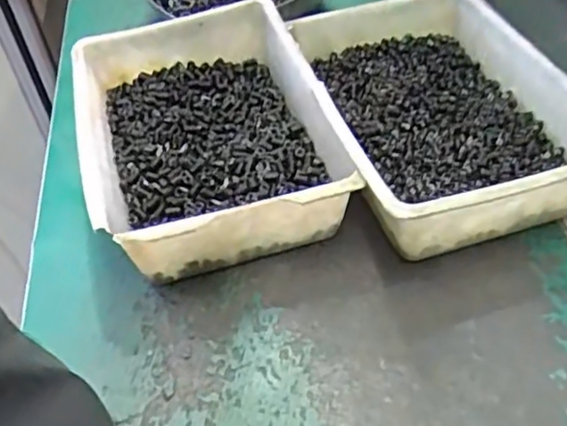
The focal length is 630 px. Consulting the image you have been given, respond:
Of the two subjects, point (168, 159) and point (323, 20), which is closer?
point (168, 159)

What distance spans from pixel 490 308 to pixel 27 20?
58.7cm

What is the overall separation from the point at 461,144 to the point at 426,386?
14.7 centimetres

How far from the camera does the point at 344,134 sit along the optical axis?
33.2cm

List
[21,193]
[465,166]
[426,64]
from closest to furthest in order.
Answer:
[465,166] → [426,64] → [21,193]

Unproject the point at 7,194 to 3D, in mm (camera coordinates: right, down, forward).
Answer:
(-367, -25, 860)

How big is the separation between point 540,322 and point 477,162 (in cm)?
9.6

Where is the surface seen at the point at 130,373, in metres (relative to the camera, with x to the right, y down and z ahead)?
(-0.075, 0.079, 0.312)

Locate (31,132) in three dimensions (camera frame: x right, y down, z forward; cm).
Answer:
(-30.6, -9.8, 78.5)

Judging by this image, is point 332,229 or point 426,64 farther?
point 426,64

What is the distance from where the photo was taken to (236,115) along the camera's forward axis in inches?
16.44

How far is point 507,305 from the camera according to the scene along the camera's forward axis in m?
0.312

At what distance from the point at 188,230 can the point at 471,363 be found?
149 mm

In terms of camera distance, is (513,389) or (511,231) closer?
(513,389)

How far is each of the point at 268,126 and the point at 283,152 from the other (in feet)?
0.106

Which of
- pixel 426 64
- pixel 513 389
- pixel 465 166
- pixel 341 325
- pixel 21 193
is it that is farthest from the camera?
pixel 21 193

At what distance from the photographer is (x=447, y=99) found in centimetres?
39.2

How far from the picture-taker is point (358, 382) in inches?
11.56

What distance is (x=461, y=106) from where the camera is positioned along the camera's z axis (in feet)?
1.274

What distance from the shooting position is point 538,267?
32.1 centimetres

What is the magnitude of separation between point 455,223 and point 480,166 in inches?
2.10

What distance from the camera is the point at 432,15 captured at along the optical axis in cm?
42.5

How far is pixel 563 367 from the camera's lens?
283 millimetres
